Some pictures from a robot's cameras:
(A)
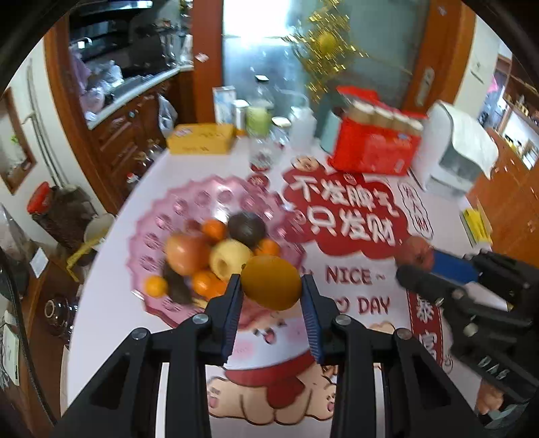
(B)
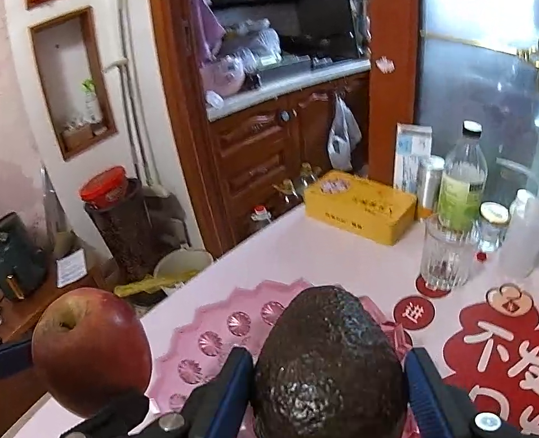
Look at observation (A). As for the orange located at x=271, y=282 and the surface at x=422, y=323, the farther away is the surface at x=422, y=323.
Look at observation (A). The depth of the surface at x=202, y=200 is 375 mm.
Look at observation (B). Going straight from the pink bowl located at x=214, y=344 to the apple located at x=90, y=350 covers 261 mm.
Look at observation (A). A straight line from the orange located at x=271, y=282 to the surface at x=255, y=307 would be 158 mm long.
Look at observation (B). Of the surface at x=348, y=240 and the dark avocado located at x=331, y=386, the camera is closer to the dark avocado located at x=331, y=386.
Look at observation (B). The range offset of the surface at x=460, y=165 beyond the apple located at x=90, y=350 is 335 mm.
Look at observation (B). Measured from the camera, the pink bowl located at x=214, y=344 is 379 mm away.
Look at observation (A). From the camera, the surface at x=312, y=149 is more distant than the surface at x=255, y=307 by 335 mm.
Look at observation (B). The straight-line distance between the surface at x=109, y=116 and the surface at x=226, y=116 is 560 mm.
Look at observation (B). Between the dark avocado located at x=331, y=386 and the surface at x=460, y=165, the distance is 488 mm.
